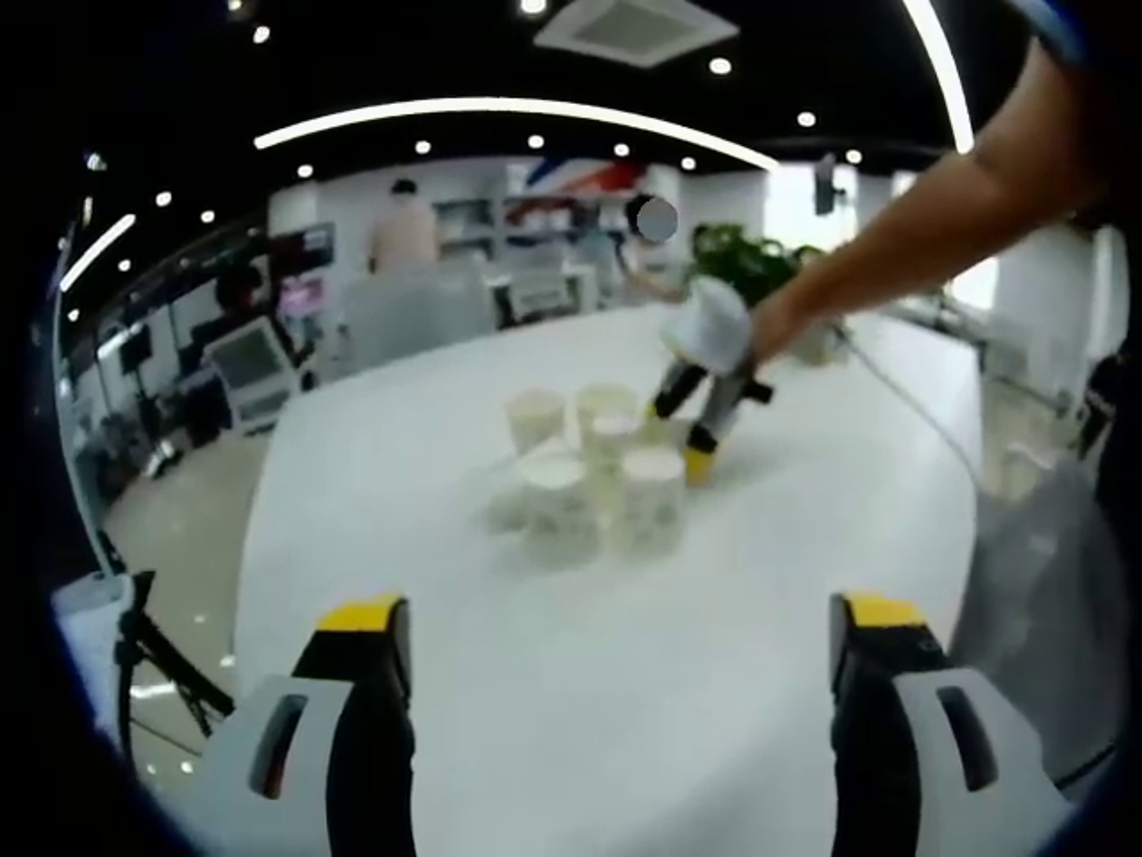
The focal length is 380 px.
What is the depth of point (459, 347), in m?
0.998
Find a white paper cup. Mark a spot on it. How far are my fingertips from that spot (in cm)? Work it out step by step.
Where the fingertips would meet: pixel (601, 586), depth ≈ 12.4 cm
White paper cup: pixel (537, 411), depth ≈ 40.3 cm
Ahead = object depth − fingertip depth = 40.3 − 12.4 = 27.9 cm
Right of the fingertips ≈ -7.3 cm
Down from the fingertips ≈ -8.0 cm
Total distance = √(ahead² + right² + down²) = √(27.9² + (-7.3)² + (-8.0)²) = 29.9 cm
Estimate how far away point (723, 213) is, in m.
5.445
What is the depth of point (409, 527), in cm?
35.9
